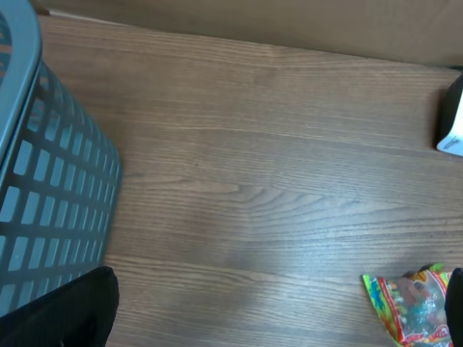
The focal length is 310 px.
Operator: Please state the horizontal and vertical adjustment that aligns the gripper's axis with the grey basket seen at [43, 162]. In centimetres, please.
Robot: It's 20.7 centimetres to the left and 3.9 centimetres down.
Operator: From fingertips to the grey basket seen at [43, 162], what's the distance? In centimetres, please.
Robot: Distance is 27.7 centimetres.
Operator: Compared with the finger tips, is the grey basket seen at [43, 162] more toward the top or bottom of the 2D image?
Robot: The grey basket seen at [43, 162] is nearer the top of the 2D image than the finger tips.
